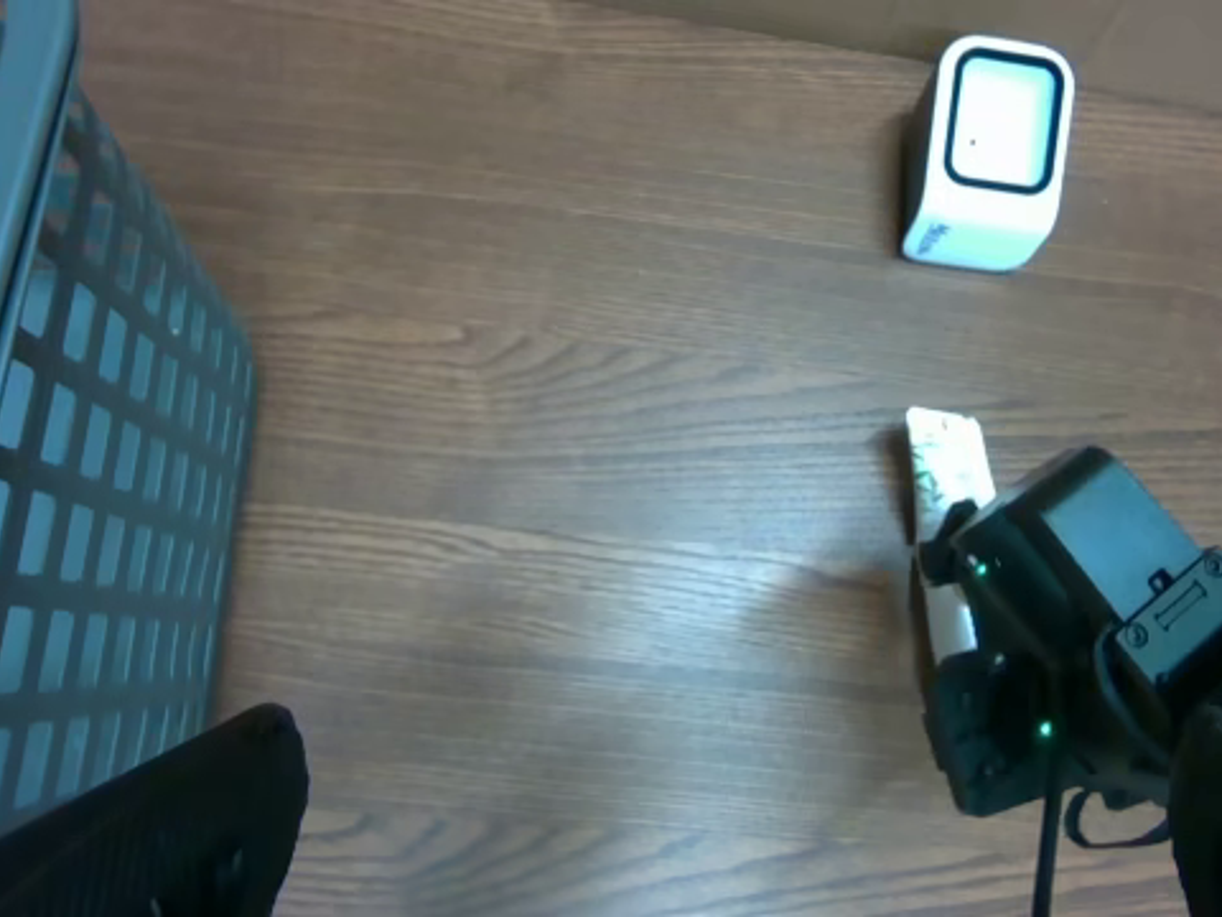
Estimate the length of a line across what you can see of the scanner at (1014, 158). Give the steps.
Actual span ≈ 9.4 cm
Endpoints: (920, 144), (1066, 167)
Apparent span = √((1066 − 920)² + (167 − 144)²) = 148 px
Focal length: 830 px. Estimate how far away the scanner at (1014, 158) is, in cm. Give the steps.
Distance from the camera = focal length × actual span ÷ apparent span = 830 × 9.4 ÷ 148 = 52.7 cm
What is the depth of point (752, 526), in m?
0.513
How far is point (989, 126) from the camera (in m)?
0.511
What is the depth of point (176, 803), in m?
0.075
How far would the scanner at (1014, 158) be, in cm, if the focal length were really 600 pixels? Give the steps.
Distance from the camera = focal length × actual span ÷ apparent span = 600 × 9.4 ÷ 148 = 38.1 cm
